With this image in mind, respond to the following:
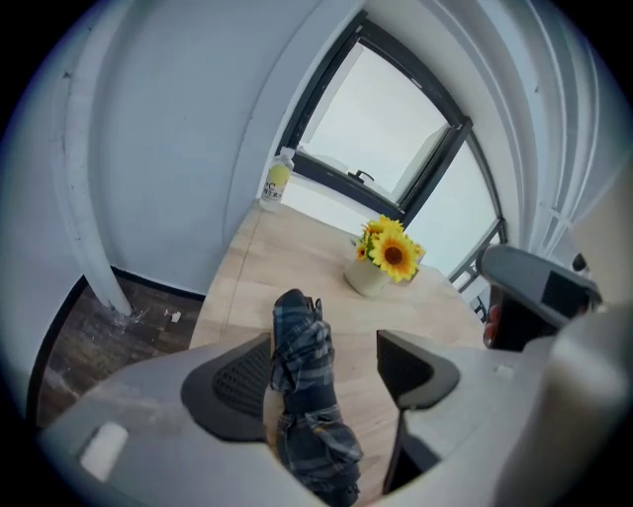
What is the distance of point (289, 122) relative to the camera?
0.503 meters

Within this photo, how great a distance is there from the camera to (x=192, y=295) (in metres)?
0.696

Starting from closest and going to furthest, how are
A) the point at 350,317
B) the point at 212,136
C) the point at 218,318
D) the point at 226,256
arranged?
the point at 218,318 → the point at 226,256 → the point at 350,317 → the point at 212,136

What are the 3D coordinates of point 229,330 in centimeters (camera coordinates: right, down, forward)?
(-11.4, 9.4, 16.3)

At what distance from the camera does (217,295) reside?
0.188 meters

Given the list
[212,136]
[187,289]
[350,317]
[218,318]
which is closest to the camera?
[218,318]

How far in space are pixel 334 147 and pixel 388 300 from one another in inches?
30.30

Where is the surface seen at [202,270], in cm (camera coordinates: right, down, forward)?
(-56.7, 7.0, 61.4)

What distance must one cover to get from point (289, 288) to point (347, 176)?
2.342 ft

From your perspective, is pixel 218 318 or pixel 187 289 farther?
pixel 187 289

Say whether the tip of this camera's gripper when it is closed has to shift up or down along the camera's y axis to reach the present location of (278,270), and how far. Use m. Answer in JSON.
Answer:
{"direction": "up", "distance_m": 0.025}

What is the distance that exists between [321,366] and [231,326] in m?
0.124

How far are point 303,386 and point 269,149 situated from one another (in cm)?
53.7

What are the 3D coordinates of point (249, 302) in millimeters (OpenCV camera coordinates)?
(-104, 69, 207)

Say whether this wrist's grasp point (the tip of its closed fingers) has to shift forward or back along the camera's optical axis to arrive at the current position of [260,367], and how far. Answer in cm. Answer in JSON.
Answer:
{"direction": "back", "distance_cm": 2.2}

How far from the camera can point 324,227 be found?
55.1 cm

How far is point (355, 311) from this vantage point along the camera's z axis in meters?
0.292

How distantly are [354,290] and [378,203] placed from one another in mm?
714

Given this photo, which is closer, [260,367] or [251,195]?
[260,367]

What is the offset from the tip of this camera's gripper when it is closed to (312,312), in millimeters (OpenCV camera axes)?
(-17, 14, 62)

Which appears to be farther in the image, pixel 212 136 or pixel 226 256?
pixel 212 136

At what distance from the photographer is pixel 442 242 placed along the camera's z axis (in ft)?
4.020

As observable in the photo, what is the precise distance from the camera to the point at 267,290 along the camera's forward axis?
0.780 feet

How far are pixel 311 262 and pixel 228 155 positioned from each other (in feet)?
1.364

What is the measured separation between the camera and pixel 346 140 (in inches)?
26.24

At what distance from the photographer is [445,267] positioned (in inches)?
60.24

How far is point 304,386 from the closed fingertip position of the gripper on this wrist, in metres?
0.074
